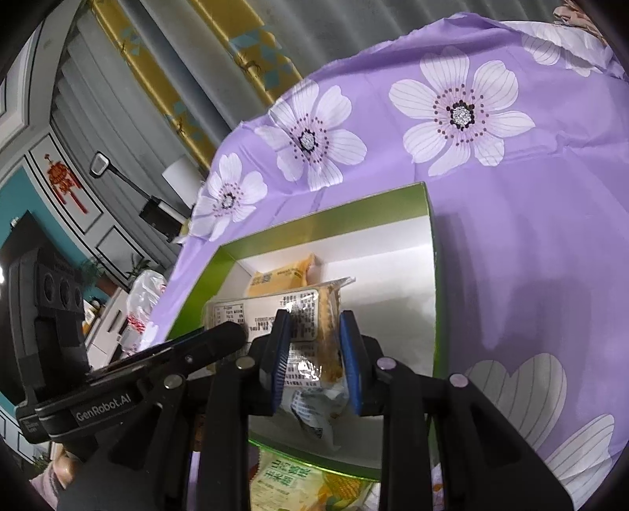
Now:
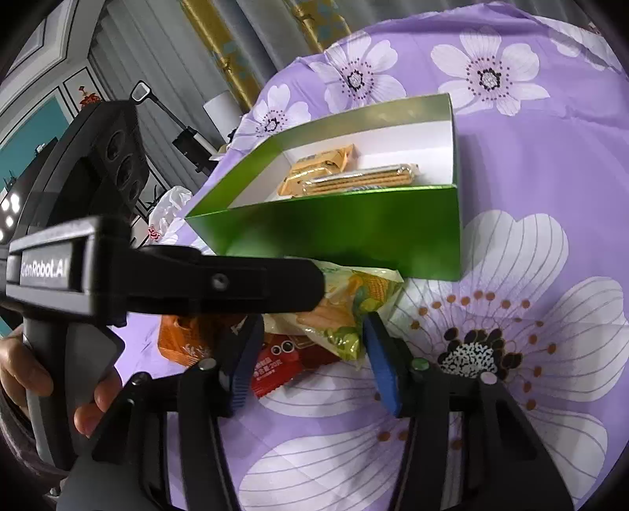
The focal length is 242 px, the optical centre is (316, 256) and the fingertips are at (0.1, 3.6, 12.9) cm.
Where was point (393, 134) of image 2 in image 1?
[359, 237]
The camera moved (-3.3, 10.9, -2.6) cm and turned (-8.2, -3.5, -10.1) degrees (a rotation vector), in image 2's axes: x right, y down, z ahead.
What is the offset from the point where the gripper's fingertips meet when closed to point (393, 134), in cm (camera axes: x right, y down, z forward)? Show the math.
In image 1: (359, 237)
Lens distortion: too large to triangulate
Depth by eye ≈ 26.3 cm
Right of the camera ≈ 9.7 cm
Down from the camera ≈ -15.3 cm
From the fingertips = (right, down, depth) - fingertips = (9.7, -15.3, 26.3) - (0.1, 3.6, 12.9) = (9.6, -18.9, 13.4) cm
Between the fingers? no
